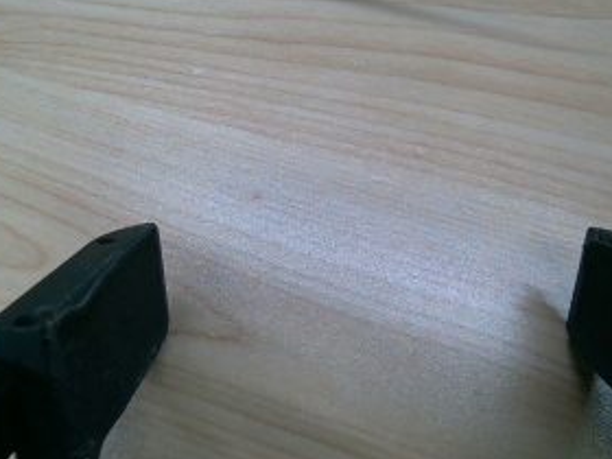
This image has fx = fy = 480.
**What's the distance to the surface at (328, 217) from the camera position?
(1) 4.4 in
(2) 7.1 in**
(1) 4.4 in

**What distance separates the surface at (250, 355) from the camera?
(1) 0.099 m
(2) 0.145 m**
(1) 0.099 m

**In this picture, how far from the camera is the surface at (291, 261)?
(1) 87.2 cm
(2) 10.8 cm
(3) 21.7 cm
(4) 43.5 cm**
(2) 10.8 cm

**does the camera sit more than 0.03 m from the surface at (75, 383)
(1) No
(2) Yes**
(2) Yes

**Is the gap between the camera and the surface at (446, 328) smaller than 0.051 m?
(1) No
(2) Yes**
(1) No

